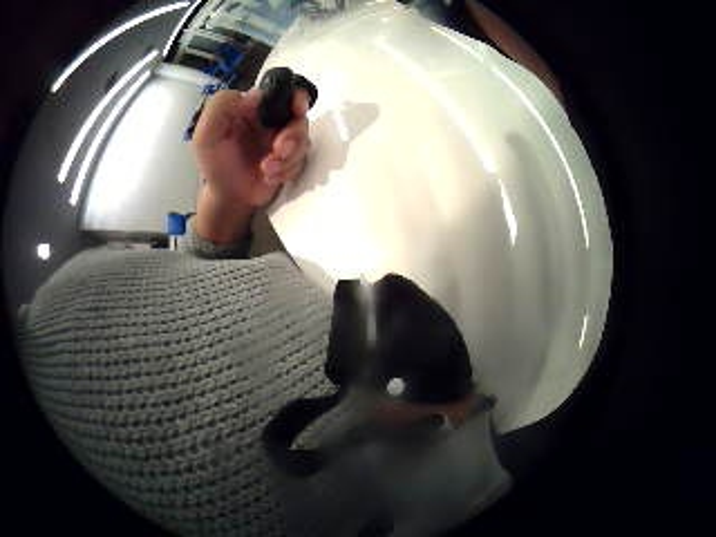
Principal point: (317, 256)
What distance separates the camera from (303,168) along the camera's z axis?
0.546 ft

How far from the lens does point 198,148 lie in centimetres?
12.2

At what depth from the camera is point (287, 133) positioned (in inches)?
4.44

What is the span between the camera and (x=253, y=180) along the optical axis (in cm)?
15.9
